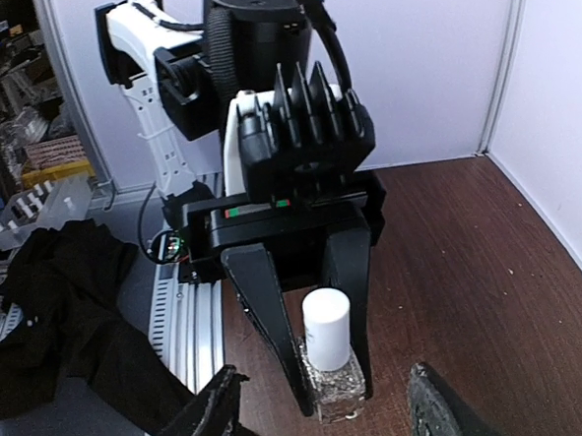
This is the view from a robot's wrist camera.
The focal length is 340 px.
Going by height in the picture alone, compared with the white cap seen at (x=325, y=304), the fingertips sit lower.
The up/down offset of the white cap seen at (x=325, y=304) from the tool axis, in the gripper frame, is 1.4 centimetres up.
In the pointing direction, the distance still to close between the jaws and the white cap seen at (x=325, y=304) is 2.2 centimetres.
